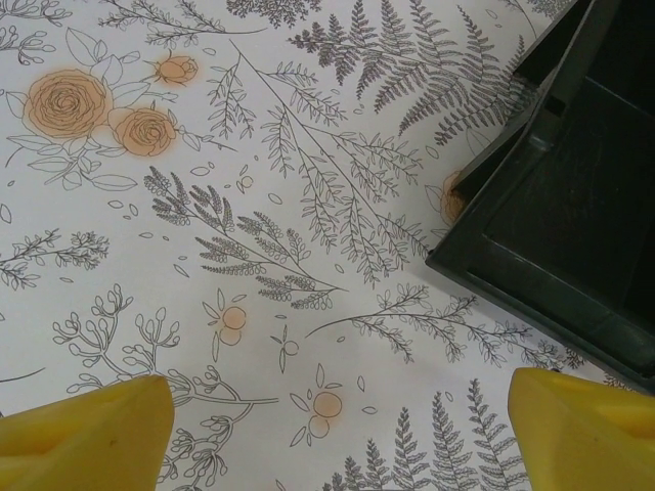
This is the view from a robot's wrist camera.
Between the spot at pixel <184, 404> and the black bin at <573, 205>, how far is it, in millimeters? roughly 224 millimetres
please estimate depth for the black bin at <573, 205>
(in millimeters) Depth: 220 millimetres.
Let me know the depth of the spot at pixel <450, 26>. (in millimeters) Somewhere near 243 millimetres.
